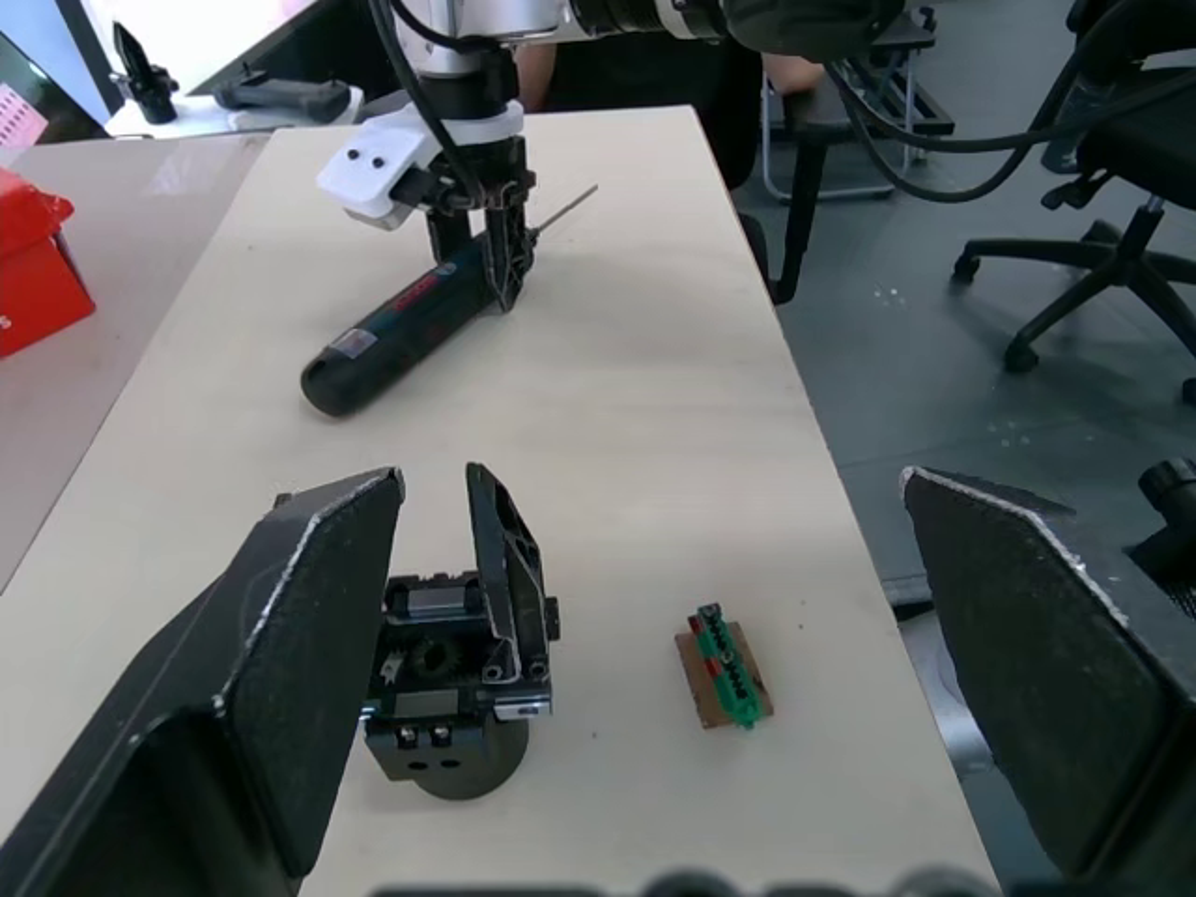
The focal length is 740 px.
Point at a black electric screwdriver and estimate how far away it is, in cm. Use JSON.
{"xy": [359, 365], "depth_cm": 38.6}
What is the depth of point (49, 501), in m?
0.362
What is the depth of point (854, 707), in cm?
27.9
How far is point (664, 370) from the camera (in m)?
0.416
